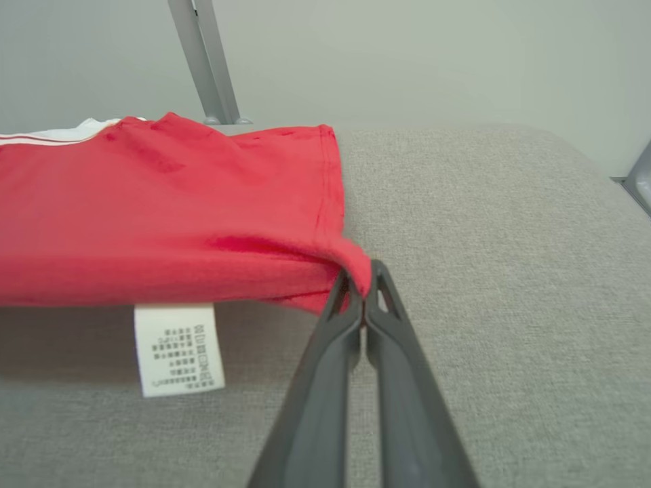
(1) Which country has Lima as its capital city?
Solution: Lima is the capital of Peru.
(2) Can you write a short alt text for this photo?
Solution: Gripper jaws hold a red garment by its corner over a grey surface.
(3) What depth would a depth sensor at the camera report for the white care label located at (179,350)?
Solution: 0.108 m
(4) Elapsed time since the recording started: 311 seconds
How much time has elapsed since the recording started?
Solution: 311 seconds
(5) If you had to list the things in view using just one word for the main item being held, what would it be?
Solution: Garment
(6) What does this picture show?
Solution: A gripper is pinching the edge of a red piece of clothing with a white printed tag, above a grey fabric-like surface.
